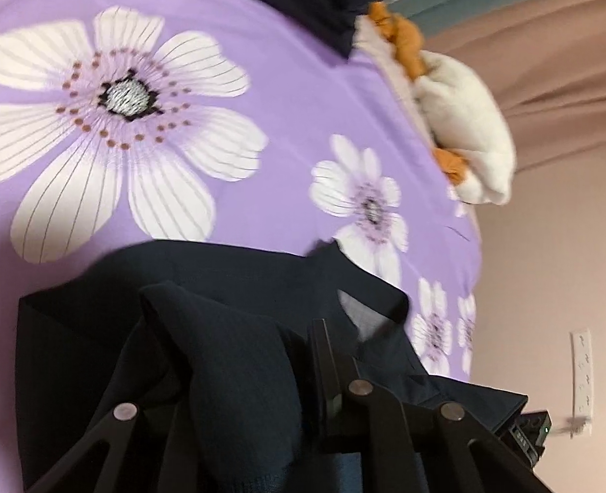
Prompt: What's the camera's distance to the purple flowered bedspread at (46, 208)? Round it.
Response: 13 centimeters

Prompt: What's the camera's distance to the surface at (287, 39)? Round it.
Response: 36 centimeters

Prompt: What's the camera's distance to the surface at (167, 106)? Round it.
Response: 21 centimeters

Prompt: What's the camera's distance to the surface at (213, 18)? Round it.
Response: 26 centimeters

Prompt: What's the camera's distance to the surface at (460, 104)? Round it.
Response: 60 centimeters

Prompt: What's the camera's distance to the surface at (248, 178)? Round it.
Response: 26 centimeters

